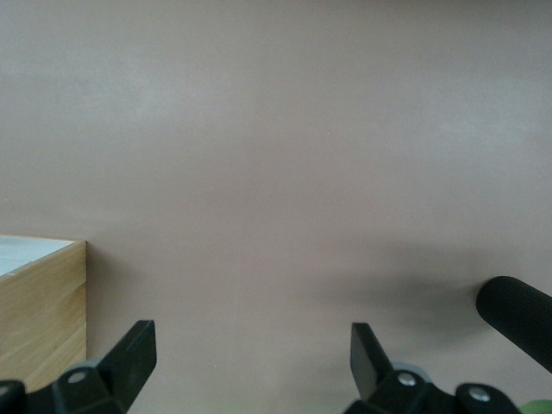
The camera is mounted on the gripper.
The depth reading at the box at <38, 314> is 0.469 meters.
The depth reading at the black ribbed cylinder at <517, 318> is 0.521 meters.
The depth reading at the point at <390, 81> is 0.546 meters.
